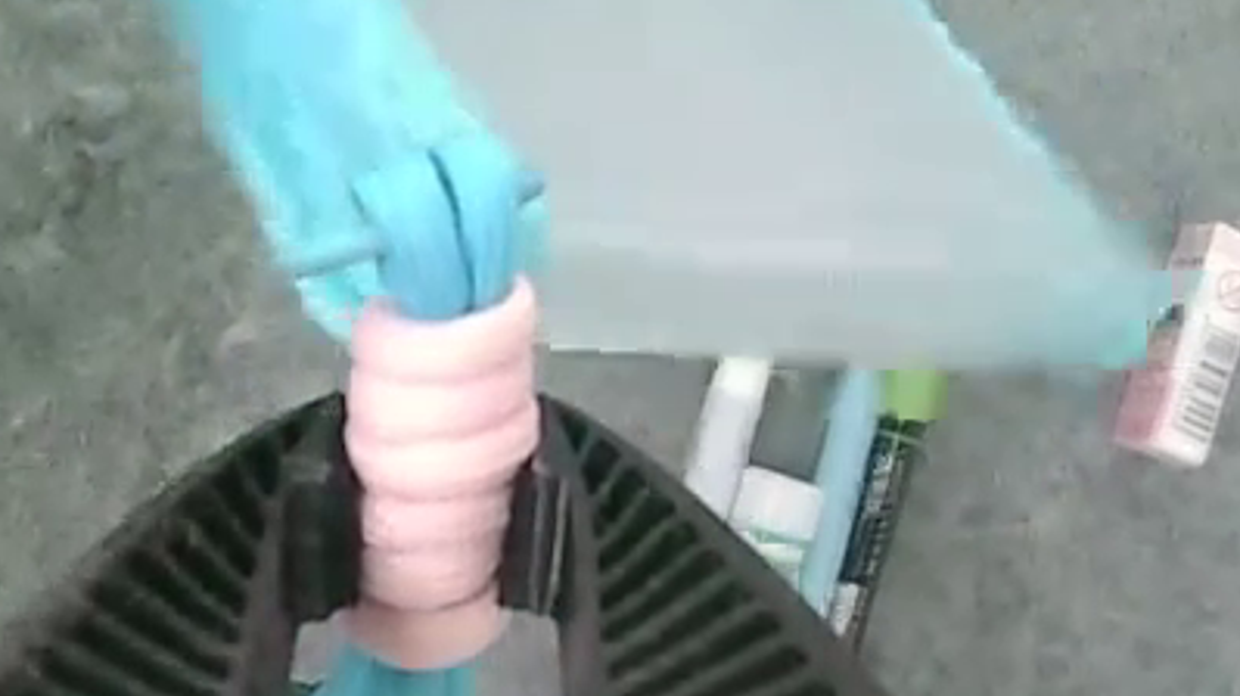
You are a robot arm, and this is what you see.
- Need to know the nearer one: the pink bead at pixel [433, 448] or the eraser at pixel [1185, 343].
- The pink bead
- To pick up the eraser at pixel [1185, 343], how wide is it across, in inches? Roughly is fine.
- Approximately 1in
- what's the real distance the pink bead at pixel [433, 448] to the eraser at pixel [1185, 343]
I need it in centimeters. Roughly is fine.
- Approximately 30cm
